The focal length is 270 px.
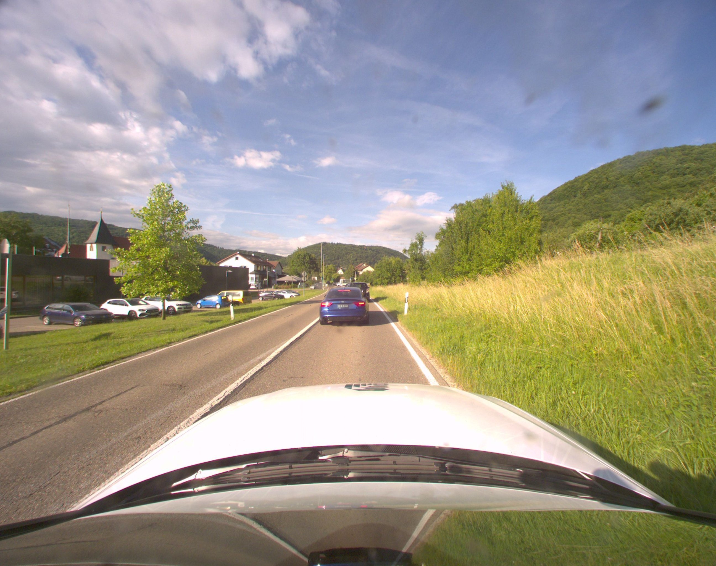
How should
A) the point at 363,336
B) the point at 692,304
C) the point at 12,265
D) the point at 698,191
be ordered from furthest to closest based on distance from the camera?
the point at 698,191, the point at 12,265, the point at 363,336, the point at 692,304

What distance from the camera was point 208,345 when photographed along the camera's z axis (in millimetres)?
6793

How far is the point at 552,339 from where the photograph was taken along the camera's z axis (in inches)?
185

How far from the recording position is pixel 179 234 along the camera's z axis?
15.6m

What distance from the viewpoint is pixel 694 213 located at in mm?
22585

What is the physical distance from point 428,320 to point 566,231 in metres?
52.2

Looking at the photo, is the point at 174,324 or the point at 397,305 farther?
the point at 397,305

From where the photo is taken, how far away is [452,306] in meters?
10.6

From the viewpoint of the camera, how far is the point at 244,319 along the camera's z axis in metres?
11.7

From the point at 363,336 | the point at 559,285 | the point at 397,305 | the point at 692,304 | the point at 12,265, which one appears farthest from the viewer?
the point at 12,265

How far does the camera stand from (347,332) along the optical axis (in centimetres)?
842

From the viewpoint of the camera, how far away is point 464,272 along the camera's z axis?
1716cm

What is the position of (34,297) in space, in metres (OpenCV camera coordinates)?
(-30.12, 1.47, 24.55)

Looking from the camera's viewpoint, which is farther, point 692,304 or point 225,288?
point 225,288

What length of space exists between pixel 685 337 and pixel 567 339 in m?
1.42

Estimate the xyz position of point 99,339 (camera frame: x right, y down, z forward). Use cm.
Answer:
(-903, 198, 918)

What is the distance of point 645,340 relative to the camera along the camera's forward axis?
367 centimetres

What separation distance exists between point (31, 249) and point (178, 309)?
54698 mm

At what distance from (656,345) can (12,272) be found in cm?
3903

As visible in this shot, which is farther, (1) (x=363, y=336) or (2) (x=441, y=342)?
(1) (x=363, y=336)

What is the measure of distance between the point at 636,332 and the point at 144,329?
15040 mm

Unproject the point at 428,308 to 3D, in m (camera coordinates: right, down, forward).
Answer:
(2.98, 1.20, 12.24)

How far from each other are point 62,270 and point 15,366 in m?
29.4
